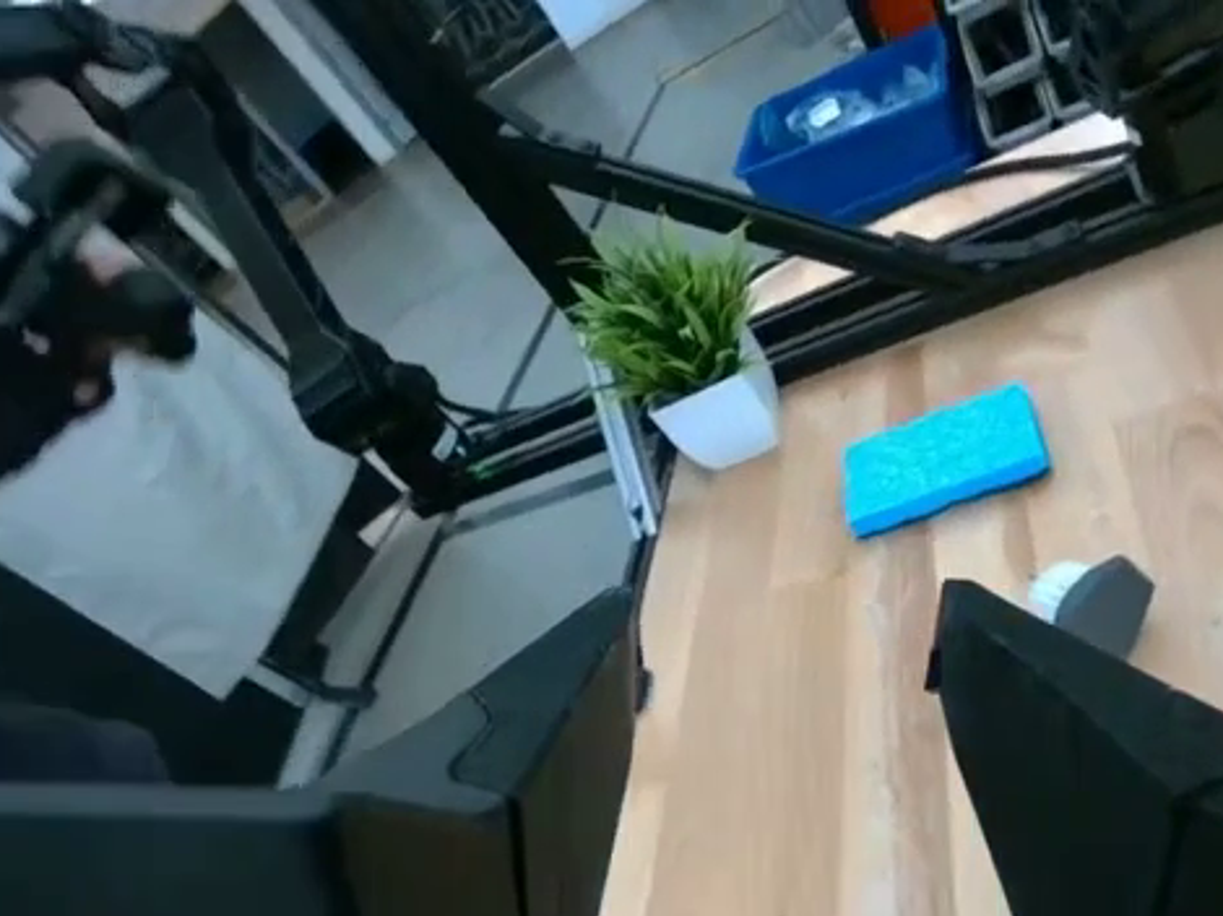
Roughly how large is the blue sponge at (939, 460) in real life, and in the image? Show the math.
Actual size ≈ 10.3 cm
Edge pixels: (847, 493), (1038, 426)
Apparent size = √((1038 − 847)² + (493 − 426)²) = 202 px
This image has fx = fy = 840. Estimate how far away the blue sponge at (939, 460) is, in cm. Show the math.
Depth = focal length × actual size ÷ apparent size = 840 × 10.3 ÷ 202 = 42.8 cm
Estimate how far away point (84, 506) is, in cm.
187.3
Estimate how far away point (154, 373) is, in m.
2.120
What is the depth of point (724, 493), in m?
0.546
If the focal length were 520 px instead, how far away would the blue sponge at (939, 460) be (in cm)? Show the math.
Depth = focal length × actual size ÷ apparent size = 520 × 10.3 ÷ 202 = 26.5 cm
